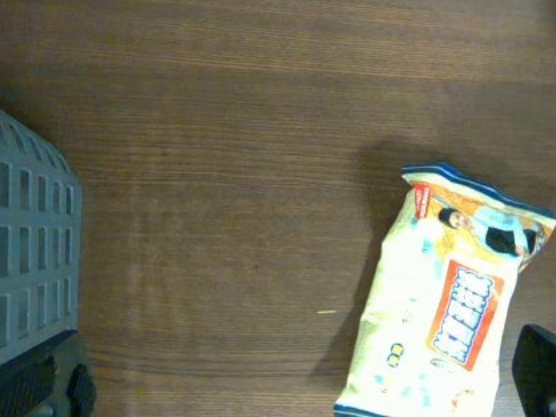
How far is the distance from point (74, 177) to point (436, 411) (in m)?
0.349

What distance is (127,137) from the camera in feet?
1.270

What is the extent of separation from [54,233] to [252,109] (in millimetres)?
187

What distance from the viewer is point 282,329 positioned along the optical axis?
373 mm

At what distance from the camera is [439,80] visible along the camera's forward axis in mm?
390

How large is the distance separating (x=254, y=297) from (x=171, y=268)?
0.246 feet

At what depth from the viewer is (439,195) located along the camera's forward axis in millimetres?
337

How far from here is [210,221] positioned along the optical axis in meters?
0.381

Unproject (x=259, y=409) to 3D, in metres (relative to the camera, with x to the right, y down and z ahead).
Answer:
(-0.015, 0.169, 0.368)

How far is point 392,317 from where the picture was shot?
1.143ft

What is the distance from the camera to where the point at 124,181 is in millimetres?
384

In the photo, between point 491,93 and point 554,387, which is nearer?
point 554,387

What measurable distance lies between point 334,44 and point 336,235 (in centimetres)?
17.5

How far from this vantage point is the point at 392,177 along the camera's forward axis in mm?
383

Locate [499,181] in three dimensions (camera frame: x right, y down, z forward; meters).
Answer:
(0.202, -0.024, 0.382)

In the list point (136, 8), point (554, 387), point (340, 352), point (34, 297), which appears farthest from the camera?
point (136, 8)

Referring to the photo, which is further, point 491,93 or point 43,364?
point 491,93

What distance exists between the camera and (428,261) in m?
0.341

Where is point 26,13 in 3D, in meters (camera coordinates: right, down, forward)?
(-0.226, -0.175, 0.397)

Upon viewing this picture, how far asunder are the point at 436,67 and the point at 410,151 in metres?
0.084

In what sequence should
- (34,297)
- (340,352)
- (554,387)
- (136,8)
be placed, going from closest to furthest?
(554,387) → (34,297) → (340,352) → (136,8)

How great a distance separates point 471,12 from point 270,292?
0.321m

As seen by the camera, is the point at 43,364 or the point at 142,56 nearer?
the point at 43,364
